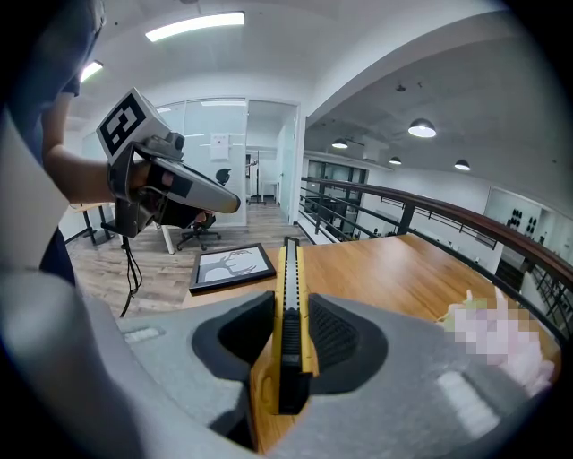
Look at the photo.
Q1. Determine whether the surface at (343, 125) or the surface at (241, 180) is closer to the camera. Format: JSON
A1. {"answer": "surface at (241, 180)"}

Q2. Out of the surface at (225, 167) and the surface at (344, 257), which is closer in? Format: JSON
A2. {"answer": "surface at (344, 257)"}

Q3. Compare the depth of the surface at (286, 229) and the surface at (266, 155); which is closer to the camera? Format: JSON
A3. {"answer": "surface at (286, 229)"}

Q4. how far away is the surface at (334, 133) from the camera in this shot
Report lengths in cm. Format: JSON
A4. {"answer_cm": 474}

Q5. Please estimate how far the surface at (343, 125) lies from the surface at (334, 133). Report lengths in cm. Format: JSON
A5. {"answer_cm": 49}

